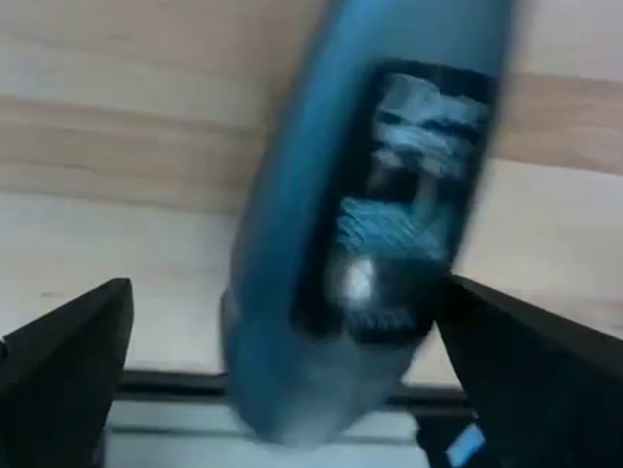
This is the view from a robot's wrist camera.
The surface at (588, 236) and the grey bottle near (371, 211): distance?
8 cm
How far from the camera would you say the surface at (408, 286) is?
9 cm
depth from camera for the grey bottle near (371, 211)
8 cm
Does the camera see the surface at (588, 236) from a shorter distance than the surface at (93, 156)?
no
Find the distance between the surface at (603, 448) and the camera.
8 cm
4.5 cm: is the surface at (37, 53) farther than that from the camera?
yes
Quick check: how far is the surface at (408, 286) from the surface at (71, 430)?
6 cm
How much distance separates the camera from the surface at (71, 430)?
7 cm
